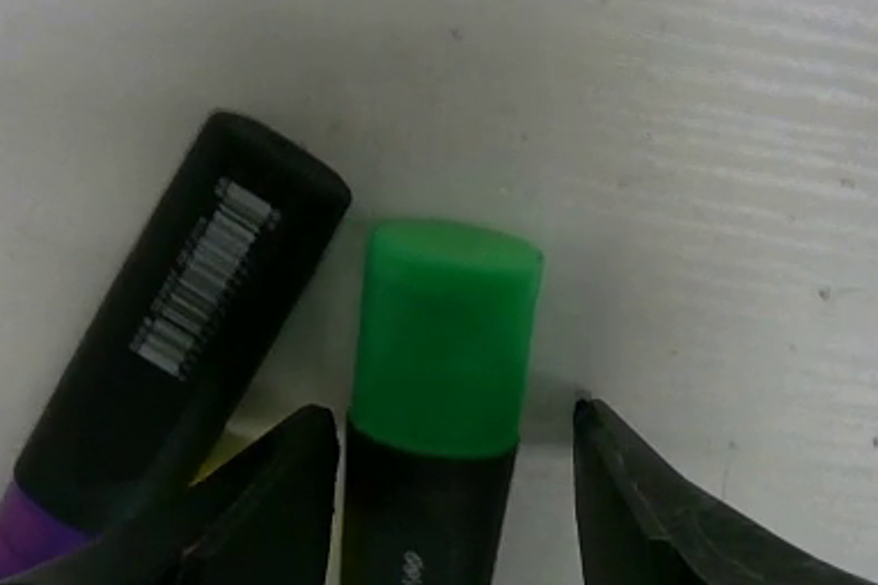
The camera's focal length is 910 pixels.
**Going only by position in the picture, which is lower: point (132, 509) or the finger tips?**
Point (132, 509).

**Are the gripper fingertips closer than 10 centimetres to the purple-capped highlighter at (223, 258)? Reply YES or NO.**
YES.

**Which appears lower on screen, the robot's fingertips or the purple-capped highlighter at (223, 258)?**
The robot's fingertips.

